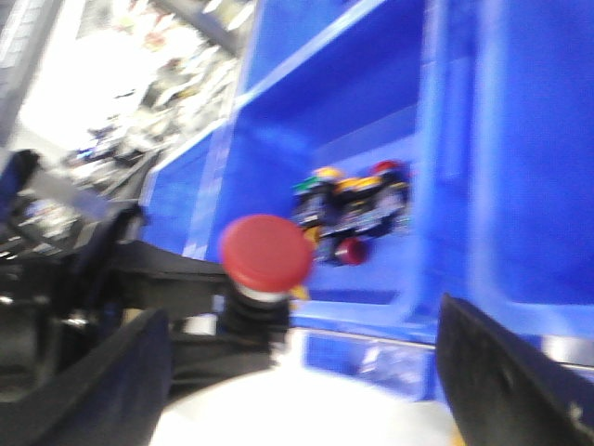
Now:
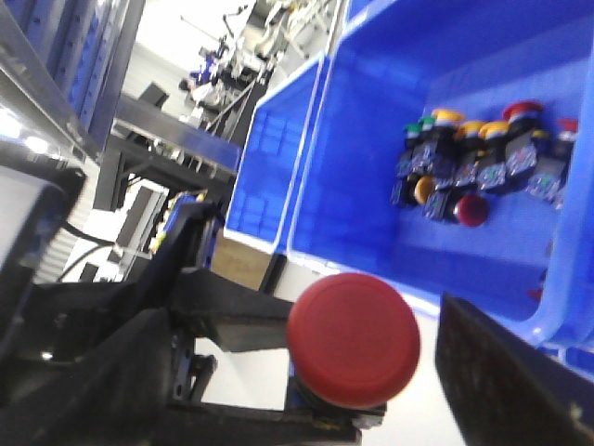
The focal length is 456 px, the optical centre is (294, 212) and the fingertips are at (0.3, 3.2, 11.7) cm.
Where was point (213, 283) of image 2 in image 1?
[146, 251]
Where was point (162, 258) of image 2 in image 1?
[99, 238]
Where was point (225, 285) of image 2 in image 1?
[157, 252]
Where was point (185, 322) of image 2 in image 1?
[121, 285]
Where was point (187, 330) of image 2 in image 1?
[121, 296]
